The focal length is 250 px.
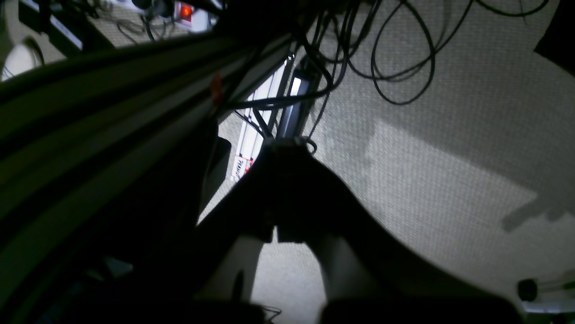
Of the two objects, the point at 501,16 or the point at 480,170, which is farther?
the point at 480,170

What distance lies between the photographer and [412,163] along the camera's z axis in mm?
638

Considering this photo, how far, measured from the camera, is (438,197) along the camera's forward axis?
2.240ft

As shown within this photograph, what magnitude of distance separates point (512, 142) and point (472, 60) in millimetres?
228

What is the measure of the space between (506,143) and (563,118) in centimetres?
11.0

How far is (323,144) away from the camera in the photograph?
655 millimetres

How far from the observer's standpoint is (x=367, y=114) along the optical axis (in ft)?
1.937

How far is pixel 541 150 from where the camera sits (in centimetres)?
56.0

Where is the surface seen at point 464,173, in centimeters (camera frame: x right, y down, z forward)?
(45.3, 3.0, 63.0)

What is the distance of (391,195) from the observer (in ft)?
2.327

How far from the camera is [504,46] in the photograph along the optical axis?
46.9cm

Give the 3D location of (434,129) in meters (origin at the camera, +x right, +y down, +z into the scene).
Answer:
(0.345, -0.078, 0.579)

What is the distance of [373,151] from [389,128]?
0.238 feet

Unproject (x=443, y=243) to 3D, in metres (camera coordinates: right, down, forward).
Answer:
(0.489, 0.256, 0.774)

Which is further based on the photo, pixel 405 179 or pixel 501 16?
pixel 405 179

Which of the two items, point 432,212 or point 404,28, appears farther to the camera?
point 432,212

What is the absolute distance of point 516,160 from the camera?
1.918ft

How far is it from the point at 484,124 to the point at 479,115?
0.025 meters

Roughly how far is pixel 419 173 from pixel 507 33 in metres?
0.341

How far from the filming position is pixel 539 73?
0.480 metres

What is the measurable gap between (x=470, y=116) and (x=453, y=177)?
0.562 ft
